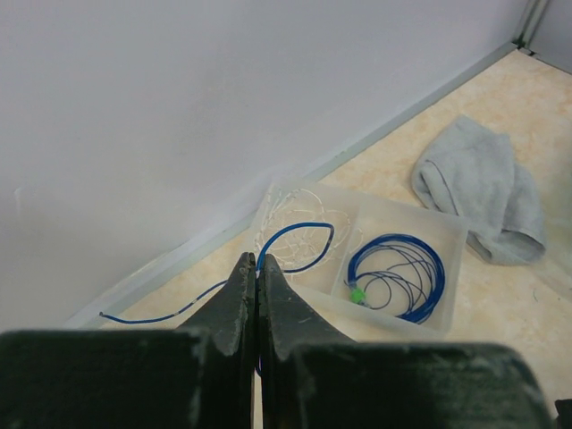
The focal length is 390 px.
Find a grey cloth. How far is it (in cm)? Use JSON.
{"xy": [471, 183], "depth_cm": 56.9}
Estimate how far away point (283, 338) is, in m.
0.075
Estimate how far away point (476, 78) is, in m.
0.751
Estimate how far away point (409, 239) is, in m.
0.574
